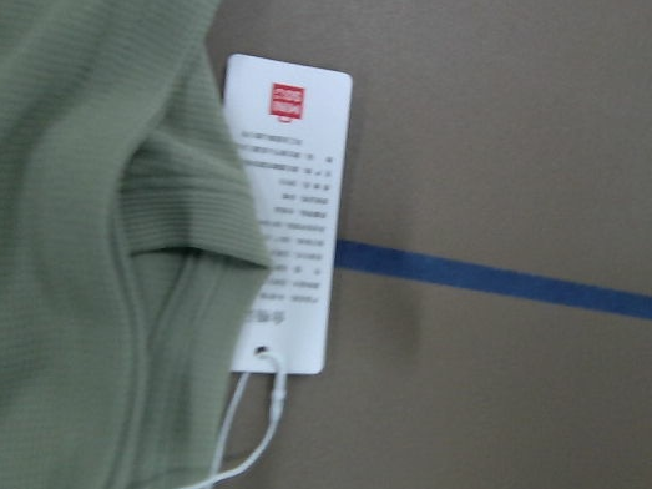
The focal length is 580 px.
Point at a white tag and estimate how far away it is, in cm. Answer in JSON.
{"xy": [288, 109], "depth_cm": 19.1}
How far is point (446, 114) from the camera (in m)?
0.216
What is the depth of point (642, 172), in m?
0.249
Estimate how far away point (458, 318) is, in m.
0.212
